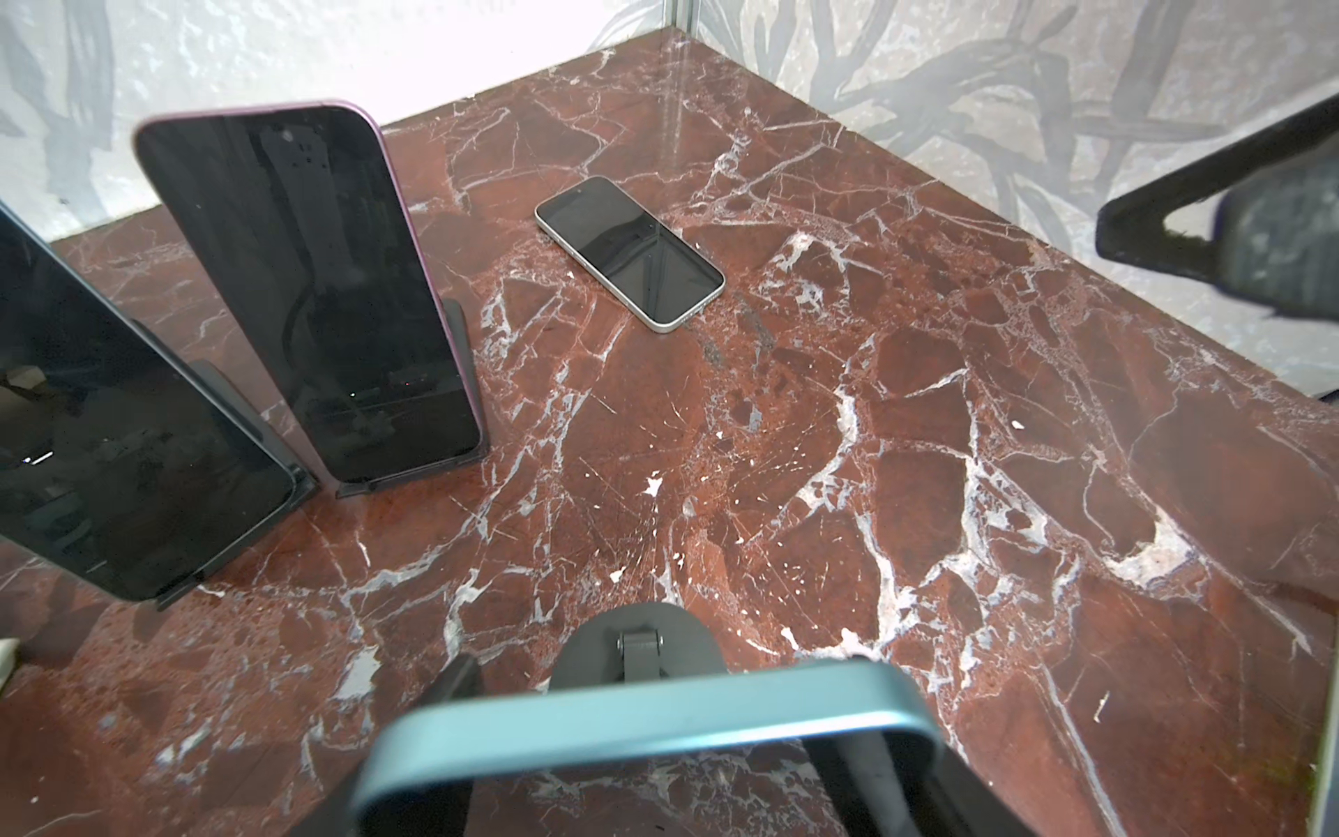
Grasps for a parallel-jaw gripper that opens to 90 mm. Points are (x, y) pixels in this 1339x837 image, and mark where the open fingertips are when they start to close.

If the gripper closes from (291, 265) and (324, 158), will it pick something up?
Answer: Yes

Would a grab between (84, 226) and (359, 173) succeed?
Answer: No

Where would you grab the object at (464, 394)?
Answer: [[156, 228], [423, 174]]

